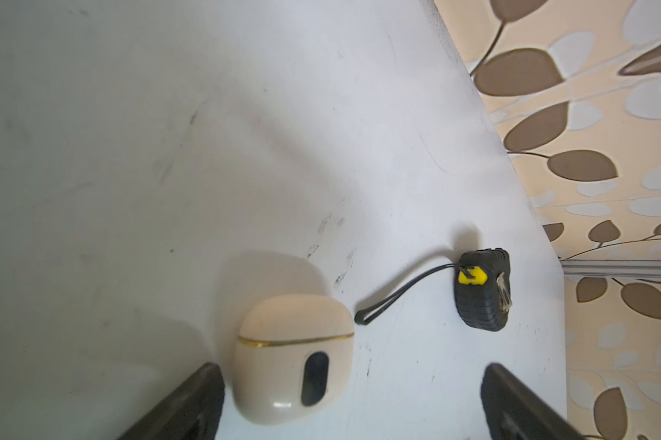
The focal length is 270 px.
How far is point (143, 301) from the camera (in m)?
0.087
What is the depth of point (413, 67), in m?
0.224
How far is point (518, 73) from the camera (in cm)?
33.7
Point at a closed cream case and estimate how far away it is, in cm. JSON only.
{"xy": [291, 357], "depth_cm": 9.9}
